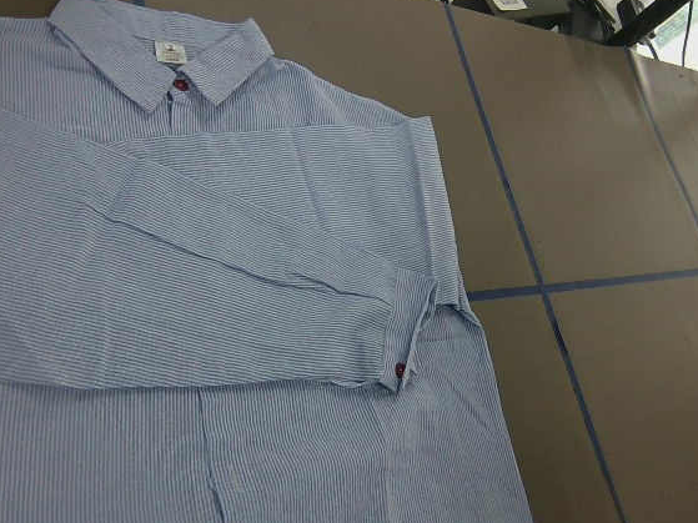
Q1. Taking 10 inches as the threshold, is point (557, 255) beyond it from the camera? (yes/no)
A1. Yes.

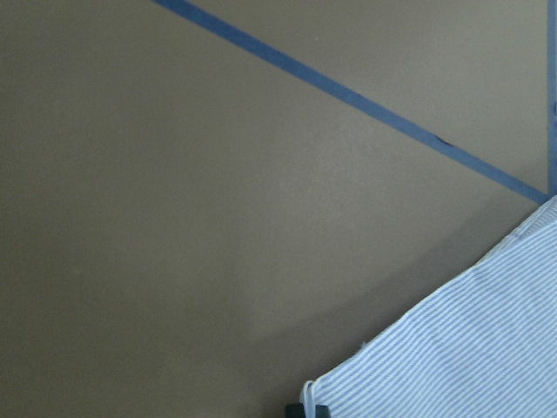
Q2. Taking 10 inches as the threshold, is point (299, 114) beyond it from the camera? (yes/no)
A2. No.

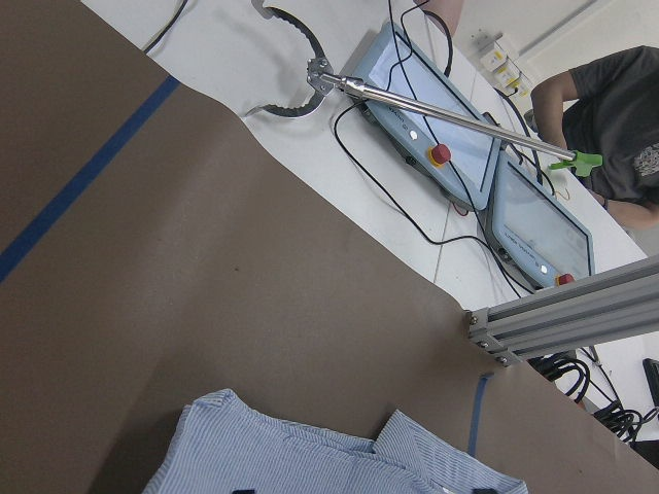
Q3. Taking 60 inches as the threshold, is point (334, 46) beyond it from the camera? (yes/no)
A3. No.

